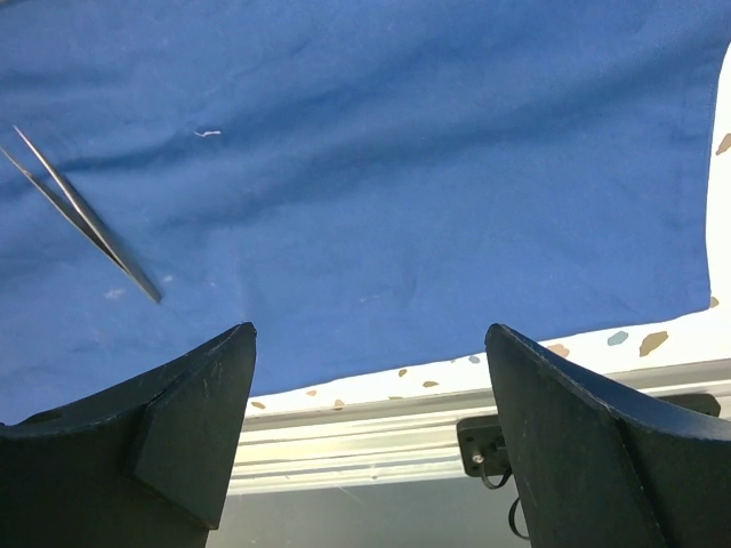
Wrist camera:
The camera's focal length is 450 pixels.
what depth is the metal rail @ 343,451 at
(in cm) Return JSON.
Answer:
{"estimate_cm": 41.0}
Quick one: depth of the surface at 263,442 in cm? Return JSON.
Answer:
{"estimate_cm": 41.0}
Depth estimate for the surface at 384,210, please. (in cm) Return JSON.
Answer:
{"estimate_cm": 26.7}
What depth would a depth sensor at the camera report for the surface at 337,531 in cm? Return JSON.
Answer:
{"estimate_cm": 48.3}
Depth of the surface at 563,383 from the viewer in cm? Return JSON.
Answer:
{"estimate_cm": 9.3}
